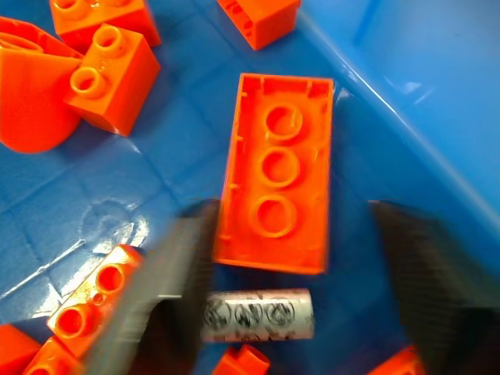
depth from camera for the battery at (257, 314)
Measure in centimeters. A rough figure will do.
9
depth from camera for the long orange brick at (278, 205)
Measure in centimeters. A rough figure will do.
10
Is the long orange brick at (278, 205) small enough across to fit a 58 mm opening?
yes
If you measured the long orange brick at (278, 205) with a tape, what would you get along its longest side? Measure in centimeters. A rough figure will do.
6
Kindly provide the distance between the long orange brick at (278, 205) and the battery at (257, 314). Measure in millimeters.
32
